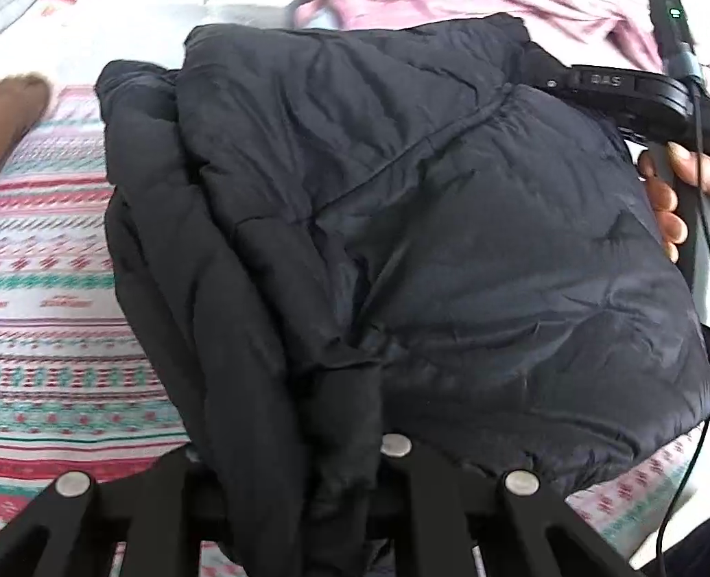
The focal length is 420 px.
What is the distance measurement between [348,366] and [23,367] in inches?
10.75

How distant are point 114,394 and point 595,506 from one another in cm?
33.8

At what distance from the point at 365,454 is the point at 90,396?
0.236m

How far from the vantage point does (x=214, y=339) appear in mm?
82

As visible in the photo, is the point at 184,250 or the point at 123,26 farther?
the point at 123,26

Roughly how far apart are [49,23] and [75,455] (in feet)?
4.639

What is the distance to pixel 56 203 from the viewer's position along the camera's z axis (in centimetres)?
34.7

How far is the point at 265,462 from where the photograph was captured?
7.3 centimetres

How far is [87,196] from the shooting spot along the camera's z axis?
364 mm

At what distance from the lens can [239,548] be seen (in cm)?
7.1

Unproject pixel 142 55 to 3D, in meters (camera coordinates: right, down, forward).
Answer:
(-0.439, -0.499, 0.715)

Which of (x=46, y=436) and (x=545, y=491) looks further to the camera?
(x=46, y=436)

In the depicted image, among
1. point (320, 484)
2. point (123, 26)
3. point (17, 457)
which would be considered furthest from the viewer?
point (123, 26)

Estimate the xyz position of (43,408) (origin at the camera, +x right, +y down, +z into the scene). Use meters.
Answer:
(-0.200, 0.083, 0.214)

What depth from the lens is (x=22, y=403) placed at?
210 mm

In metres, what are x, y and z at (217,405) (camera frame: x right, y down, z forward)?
(-0.026, 0.023, 0.077)

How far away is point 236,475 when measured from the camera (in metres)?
0.072

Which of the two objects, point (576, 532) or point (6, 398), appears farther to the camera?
point (6, 398)

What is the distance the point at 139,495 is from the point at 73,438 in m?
0.204

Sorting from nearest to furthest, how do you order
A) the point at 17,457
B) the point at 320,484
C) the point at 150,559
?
the point at 150,559 < the point at 320,484 < the point at 17,457

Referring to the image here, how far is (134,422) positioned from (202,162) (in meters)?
0.200

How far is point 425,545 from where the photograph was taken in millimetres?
59

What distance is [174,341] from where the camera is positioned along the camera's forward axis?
93 millimetres
